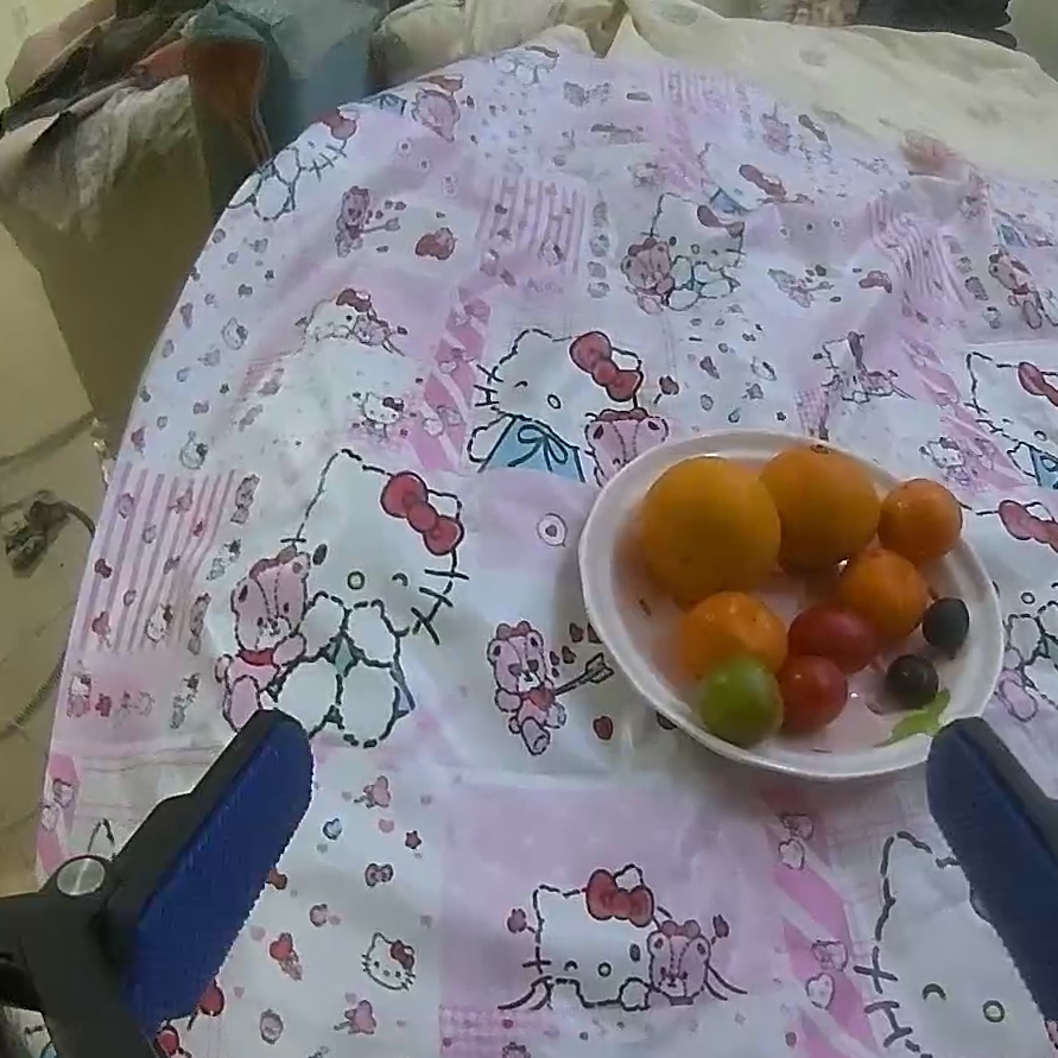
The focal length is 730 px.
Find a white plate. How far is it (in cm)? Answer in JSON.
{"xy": [600, 568], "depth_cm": 30.7}
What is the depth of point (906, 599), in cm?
30.7
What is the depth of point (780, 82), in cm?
82.8
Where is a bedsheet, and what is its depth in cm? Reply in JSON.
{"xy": [732, 321], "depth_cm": 45.3}
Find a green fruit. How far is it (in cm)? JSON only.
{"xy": [741, 694], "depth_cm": 25.1}
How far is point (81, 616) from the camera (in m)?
0.283
